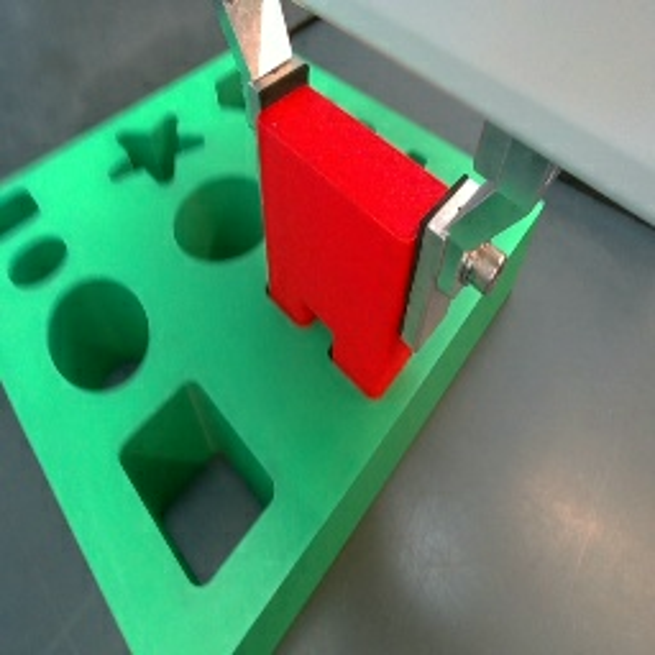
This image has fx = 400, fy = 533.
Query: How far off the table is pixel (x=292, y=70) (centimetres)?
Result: Relative to the table, the height of pixel (x=292, y=70) is 11.4 centimetres.
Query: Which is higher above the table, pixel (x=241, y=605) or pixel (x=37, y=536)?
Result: The one that's higher is pixel (x=241, y=605).
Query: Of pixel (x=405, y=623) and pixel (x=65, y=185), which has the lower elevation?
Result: The one that's lower is pixel (x=405, y=623).
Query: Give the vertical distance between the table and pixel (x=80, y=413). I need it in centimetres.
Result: Relative to the table, the height of pixel (x=80, y=413) is 4.9 centimetres.
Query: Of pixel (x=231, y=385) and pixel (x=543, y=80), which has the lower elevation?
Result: The one that's lower is pixel (x=231, y=385).
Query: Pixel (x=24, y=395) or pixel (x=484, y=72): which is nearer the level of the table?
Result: The one that's lower is pixel (x=24, y=395).
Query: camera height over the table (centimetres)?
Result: The camera is 17.9 centimetres above the table.
